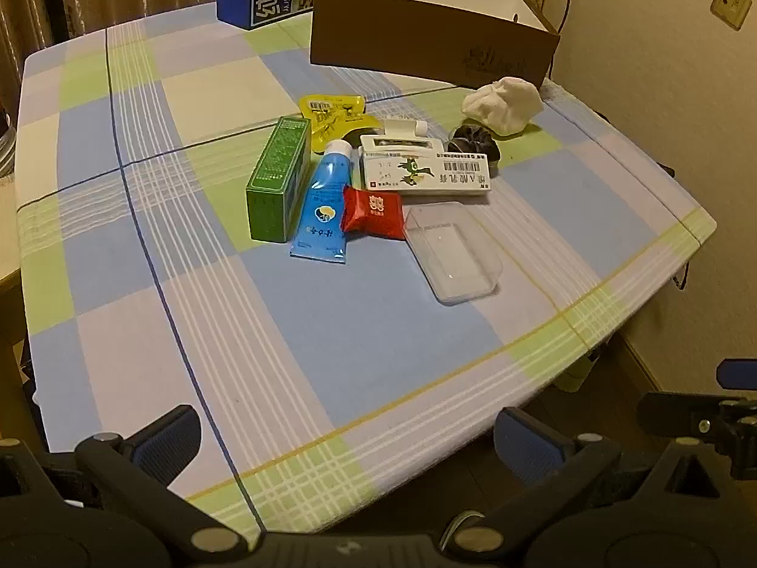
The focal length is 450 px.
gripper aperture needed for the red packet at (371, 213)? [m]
The width of the red packet at (371, 213) is 0.053 m.
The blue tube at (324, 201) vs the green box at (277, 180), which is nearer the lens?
Between the blue tube at (324, 201) and the green box at (277, 180), the one that comes first in depth is the green box.
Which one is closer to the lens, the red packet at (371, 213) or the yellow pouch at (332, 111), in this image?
Between the red packet at (371, 213) and the yellow pouch at (332, 111), the one that comes first in depth is the red packet.
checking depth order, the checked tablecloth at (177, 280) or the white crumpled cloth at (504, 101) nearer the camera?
From the camera's viewpoint, the closer of the checked tablecloth at (177, 280) and the white crumpled cloth at (504, 101) is the checked tablecloth.
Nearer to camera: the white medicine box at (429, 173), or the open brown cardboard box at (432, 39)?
Measured from the camera, the closer of the white medicine box at (429, 173) and the open brown cardboard box at (432, 39) is the white medicine box.
